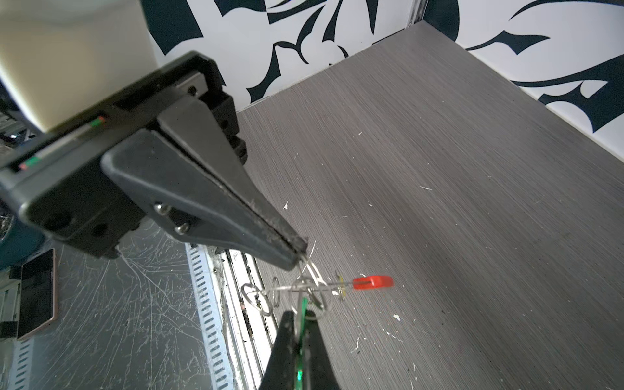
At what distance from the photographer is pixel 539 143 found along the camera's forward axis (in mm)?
452

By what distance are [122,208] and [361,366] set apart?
390 mm

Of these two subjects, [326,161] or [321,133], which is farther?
[321,133]

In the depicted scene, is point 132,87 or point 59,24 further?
point 132,87

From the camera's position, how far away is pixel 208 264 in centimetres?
44.7

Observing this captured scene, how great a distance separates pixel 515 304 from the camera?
347 millimetres

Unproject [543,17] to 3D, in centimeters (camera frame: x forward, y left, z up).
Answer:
(45.8, -51.5, 35.2)

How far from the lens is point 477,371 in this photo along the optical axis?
1.053 ft

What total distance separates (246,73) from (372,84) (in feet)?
1.169

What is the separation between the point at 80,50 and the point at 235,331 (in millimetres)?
418

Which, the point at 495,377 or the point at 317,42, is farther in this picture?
the point at 317,42

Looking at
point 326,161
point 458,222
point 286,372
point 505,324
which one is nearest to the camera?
point 286,372

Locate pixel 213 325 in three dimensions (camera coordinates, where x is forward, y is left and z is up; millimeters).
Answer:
(399, 153, -219)

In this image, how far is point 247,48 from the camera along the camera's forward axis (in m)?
0.582

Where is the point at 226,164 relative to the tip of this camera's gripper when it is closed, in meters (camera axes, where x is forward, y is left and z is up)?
(-0.004, 0.029, 0.063)

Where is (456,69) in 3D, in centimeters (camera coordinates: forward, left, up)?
(57.0, -41.6, 31.5)

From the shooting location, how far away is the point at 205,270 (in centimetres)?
44.2

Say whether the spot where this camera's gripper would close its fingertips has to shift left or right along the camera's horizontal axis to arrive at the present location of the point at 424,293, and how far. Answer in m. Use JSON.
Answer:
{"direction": "right", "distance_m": 0.218}

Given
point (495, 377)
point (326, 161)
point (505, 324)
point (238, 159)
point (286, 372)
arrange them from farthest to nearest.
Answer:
point (326, 161) > point (505, 324) > point (495, 377) > point (238, 159) > point (286, 372)

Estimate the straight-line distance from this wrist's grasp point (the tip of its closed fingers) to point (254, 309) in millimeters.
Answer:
347

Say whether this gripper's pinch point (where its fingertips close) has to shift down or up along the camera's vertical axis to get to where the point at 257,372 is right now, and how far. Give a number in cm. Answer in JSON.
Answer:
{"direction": "down", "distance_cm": 21.9}

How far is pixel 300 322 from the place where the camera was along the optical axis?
0.095 meters

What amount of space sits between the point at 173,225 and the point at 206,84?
0.237 ft

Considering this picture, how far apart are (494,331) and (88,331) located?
72.2 cm

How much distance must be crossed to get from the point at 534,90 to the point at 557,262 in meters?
0.394

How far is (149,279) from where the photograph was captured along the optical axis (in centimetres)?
45.3

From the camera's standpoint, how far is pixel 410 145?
1.625 feet
